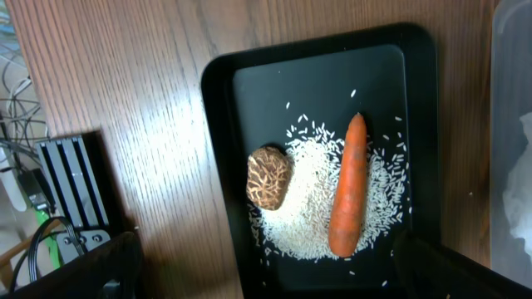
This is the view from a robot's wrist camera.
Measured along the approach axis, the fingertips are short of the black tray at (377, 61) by 17.7 cm.
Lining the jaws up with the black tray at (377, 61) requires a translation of 9.7 cm right and 3.9 cm up.
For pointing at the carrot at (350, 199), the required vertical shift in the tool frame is down.
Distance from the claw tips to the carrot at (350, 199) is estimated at 17.0 cm.
